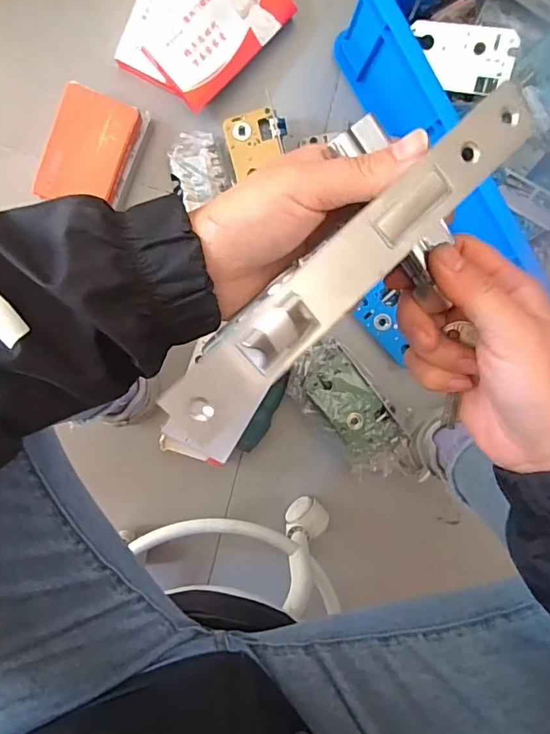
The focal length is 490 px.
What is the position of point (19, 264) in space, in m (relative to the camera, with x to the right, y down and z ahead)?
(-0.092, -0.037, 0.176)

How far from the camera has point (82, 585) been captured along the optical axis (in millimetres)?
330

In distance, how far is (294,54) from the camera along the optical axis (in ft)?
1.980

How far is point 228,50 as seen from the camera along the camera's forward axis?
21.80 inches

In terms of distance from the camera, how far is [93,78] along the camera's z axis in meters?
0.584

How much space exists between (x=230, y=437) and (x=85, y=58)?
49.7 cm

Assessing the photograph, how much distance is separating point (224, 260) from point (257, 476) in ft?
1.724

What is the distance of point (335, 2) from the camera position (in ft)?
1.925

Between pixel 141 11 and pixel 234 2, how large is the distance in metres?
0.113

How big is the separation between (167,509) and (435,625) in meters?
0.420

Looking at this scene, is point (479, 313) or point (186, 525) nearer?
point (479, 313)

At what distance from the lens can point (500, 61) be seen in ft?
1.726

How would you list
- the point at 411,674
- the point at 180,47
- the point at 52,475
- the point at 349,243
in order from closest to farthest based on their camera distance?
the point at 349,243, the point at 52,475, the point at 411,674, the point at 180,47

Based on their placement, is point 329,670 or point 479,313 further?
point 329,670

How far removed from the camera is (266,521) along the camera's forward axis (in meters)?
0.696

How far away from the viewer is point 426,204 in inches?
6.81

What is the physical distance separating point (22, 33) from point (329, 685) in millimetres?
747

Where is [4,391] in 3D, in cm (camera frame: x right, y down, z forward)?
(-10.1, 0.9, 18.3)

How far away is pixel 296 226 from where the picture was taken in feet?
0.640

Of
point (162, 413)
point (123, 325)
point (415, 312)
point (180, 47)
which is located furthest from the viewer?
point (162, 413)

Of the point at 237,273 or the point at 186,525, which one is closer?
the point at 237,273

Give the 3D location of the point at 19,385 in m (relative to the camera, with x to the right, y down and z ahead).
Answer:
(-0.097, 0.007, 0.186)

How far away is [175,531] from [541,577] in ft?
1.532
